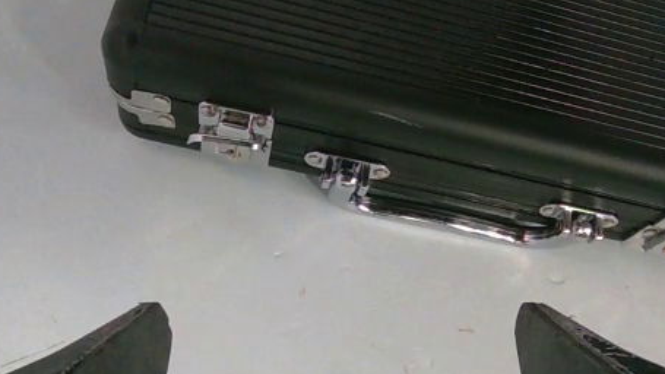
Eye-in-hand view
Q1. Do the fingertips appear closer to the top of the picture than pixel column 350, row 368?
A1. yes

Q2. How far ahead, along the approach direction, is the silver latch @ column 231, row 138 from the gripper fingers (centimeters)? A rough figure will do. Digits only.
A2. 11

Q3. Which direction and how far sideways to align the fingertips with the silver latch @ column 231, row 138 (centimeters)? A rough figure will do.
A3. 4 left

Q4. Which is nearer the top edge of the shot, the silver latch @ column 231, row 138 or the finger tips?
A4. the silver latch @ column 231, row 138

